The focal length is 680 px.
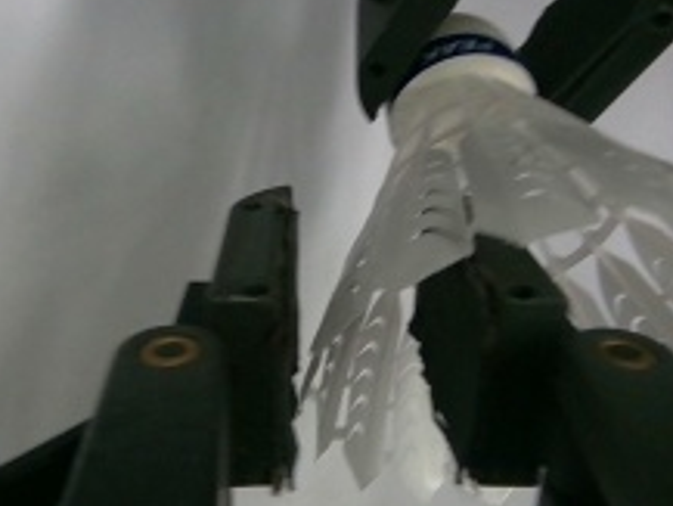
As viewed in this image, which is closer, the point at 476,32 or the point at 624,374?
the point at 624,374

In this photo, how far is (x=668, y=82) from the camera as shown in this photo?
9.63 inches

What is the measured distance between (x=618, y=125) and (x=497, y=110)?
5.76 inches

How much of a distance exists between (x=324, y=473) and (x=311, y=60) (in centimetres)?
12.0

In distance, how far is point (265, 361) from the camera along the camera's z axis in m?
0.082

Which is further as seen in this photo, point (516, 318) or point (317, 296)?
point (317, 296)

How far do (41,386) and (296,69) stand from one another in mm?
114

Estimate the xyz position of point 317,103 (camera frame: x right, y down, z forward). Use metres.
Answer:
(-0.006, -0.045, 0.202)

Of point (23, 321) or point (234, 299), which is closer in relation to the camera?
point (234, 299)

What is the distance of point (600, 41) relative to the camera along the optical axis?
0.113 m

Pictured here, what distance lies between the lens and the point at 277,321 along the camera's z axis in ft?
0.268

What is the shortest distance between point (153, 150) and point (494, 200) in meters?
0.114

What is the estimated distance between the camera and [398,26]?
10.7cm

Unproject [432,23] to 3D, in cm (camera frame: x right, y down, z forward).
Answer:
(1.5, -3.6, 10.6)

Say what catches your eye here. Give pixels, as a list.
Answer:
- shuttlecock (569, 237)

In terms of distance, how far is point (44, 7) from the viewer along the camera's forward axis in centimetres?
18.0

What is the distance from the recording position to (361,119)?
8.11 inches

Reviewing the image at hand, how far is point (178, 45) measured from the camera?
19.1cm
